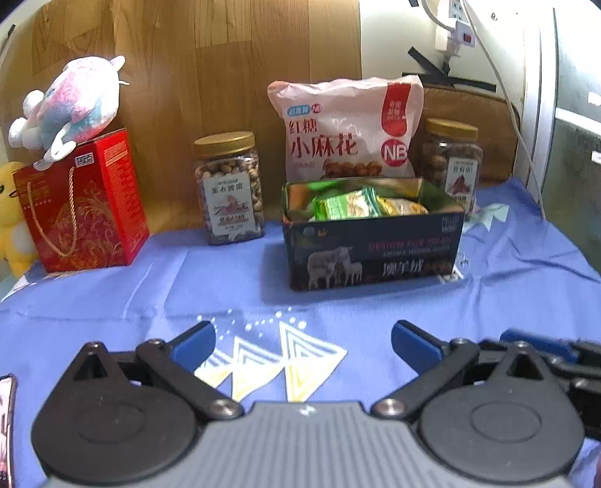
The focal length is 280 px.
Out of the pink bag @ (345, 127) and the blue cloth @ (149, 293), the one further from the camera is the pink bag.
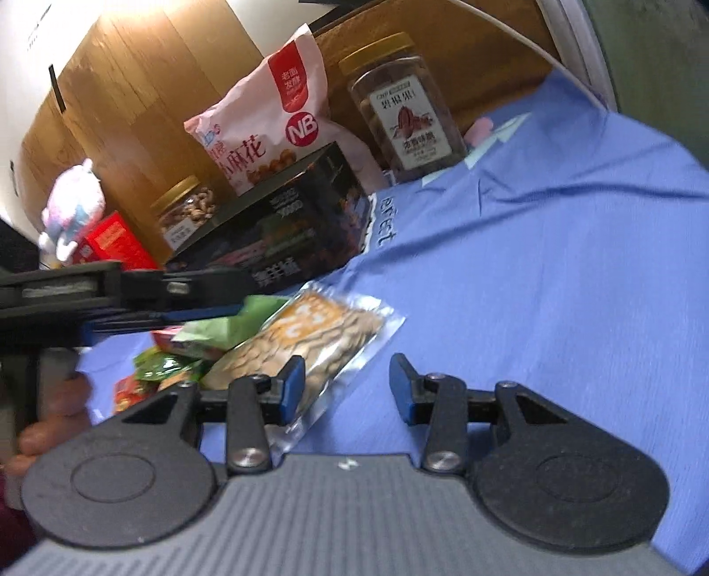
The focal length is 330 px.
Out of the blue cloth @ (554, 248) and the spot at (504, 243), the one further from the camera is the spot at (504, 243).
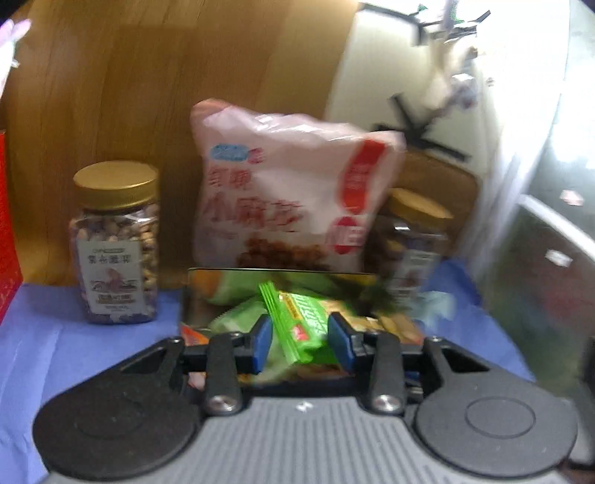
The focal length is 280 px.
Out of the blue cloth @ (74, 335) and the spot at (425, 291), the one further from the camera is the spot at (425, 291).
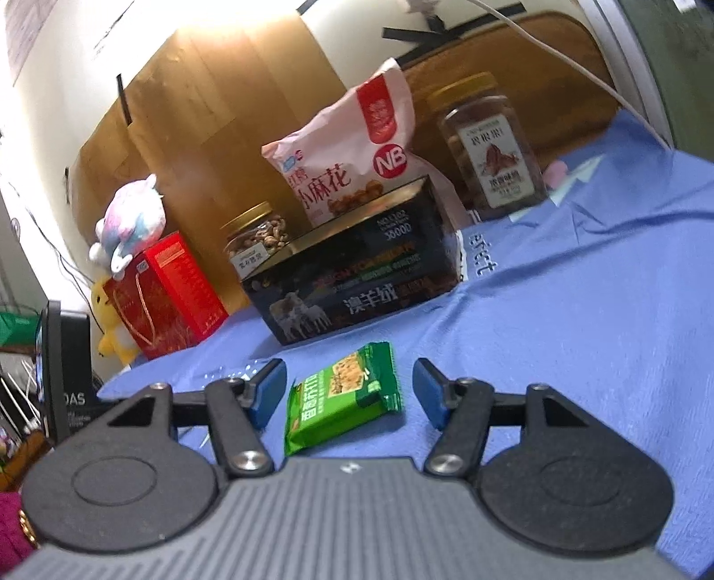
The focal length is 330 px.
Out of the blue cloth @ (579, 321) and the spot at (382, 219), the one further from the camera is the spot at (382, 219).
